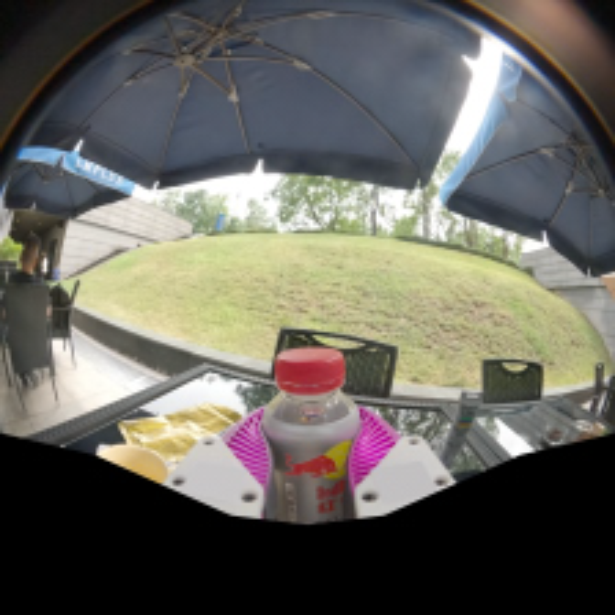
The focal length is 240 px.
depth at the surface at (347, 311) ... 11.2 ft
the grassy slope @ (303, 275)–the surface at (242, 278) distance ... 3.5 ft
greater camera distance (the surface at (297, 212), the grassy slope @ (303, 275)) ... the surface at (297, 212)
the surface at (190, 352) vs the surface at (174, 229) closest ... the surface at (190, 352)
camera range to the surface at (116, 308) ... 10.6 ft
